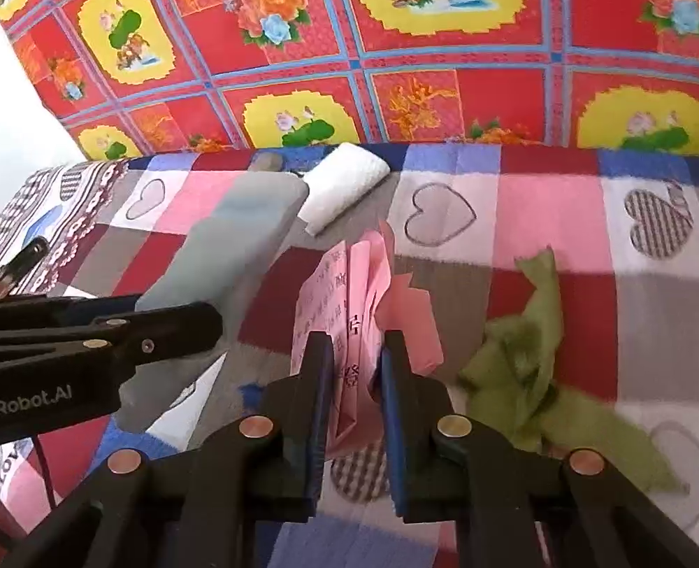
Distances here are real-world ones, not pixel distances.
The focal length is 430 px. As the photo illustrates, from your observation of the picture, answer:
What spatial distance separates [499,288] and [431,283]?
0.131 ft

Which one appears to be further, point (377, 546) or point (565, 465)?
point (377, 546)

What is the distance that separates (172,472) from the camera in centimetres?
7.3

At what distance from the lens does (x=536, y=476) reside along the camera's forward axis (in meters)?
0.071

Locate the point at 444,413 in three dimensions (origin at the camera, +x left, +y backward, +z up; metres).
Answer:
(-0.020, -0.087, -0.028)

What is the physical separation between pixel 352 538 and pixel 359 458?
41 mm

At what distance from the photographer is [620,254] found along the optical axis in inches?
8.51

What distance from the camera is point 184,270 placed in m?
0.166

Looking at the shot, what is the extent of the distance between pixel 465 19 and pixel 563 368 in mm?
220

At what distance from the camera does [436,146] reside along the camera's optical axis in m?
0.318

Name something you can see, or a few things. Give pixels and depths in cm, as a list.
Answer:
- green scrap (533,359): 19.0 cm
- crumpled pink printed paper (358,294): 13.2 cm

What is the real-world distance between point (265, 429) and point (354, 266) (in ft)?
0.233

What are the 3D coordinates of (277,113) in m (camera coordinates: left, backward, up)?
(0.065, -0.356, 0.149)

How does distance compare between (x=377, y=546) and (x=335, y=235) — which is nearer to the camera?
(x=377, y=546)

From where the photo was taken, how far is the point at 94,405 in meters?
0.092

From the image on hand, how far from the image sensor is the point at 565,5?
20.0cm

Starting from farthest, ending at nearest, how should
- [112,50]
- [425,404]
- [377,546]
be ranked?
[112,50] > [377,546] > [425,404]

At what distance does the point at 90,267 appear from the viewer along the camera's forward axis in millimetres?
364
